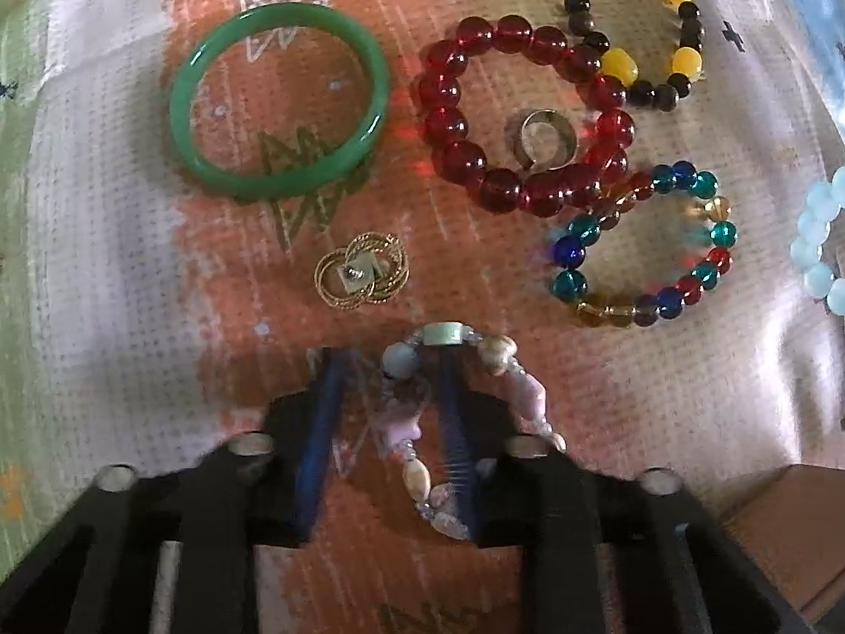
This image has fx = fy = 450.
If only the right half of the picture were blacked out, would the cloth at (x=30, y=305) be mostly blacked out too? no
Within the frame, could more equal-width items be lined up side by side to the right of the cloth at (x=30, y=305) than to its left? yes
